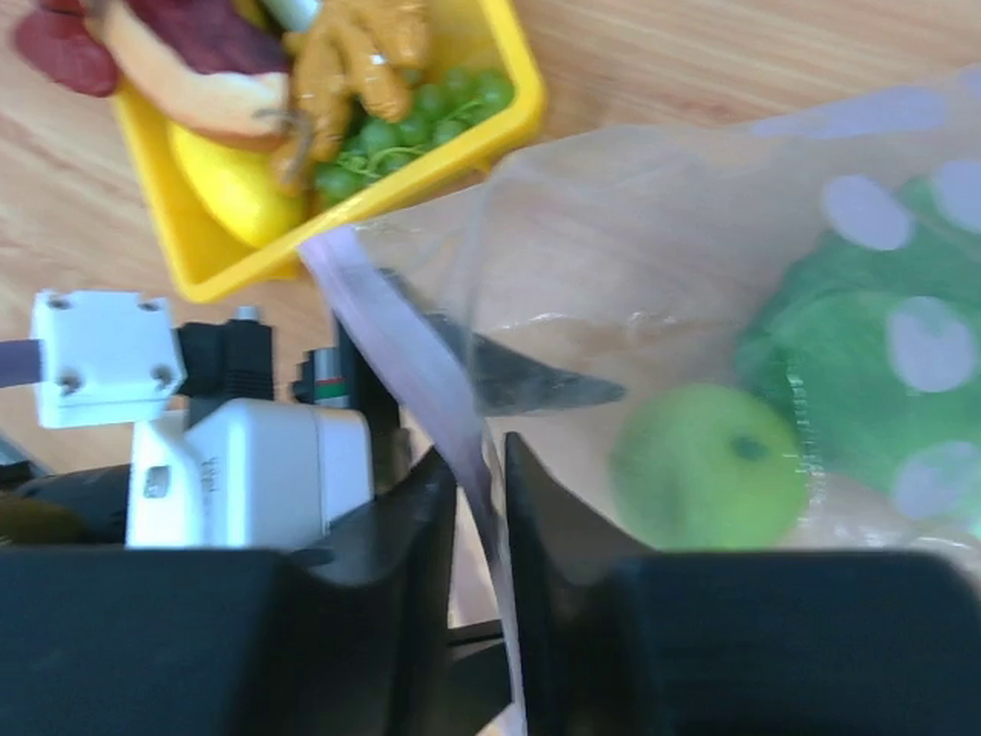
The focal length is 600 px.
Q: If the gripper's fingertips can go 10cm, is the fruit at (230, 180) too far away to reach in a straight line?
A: yes
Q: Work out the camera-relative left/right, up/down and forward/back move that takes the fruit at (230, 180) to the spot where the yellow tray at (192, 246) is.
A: left: 3.2cm, then down: 3.5cm, then forward: 1.8cm
